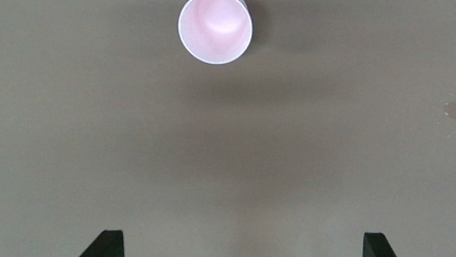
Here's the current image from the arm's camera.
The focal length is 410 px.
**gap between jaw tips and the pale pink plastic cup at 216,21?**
approx. 14.2 inches

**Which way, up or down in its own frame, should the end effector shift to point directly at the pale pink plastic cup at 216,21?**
up

